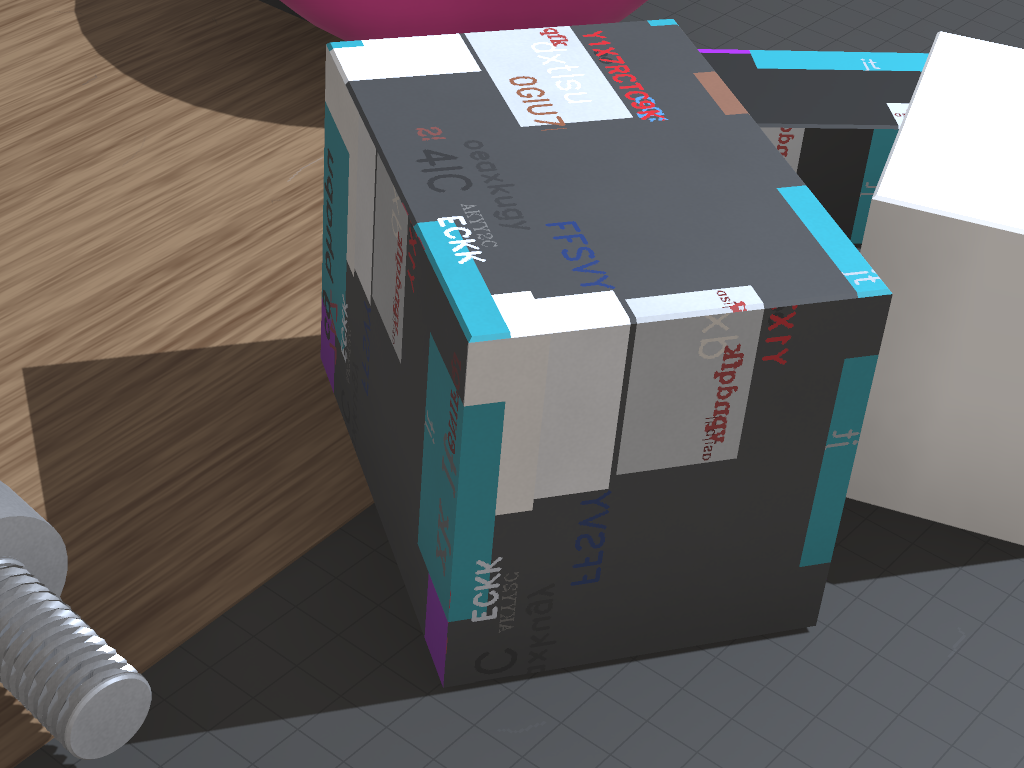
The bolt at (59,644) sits 14 in from the camera.
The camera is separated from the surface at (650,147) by 16 in.
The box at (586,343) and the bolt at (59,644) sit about 5 in from each other.
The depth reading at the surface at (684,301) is 14 in.
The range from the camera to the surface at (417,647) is 16 in.
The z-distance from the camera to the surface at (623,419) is 15 in.
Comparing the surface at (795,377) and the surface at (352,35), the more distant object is the surface at (352,35).
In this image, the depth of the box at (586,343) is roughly 14 in.
